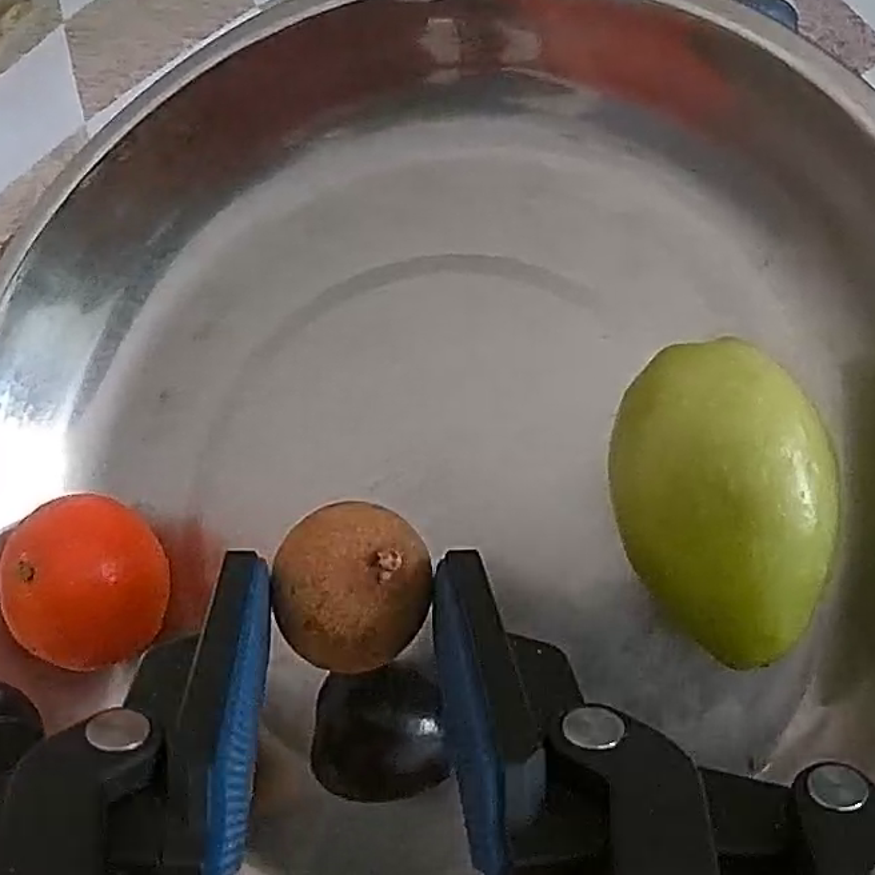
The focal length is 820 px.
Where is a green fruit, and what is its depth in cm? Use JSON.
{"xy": [727, 487], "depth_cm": 11.0}
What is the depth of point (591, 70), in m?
0.163
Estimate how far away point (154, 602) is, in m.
0.167
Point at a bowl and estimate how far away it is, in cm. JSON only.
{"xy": [386, 247], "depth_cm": 18.8}
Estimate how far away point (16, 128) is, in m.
0.265
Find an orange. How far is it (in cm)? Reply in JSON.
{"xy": [82, 571], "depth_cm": 15.9}
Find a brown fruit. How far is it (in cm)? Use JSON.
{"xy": [348, 571], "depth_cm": 11.4}
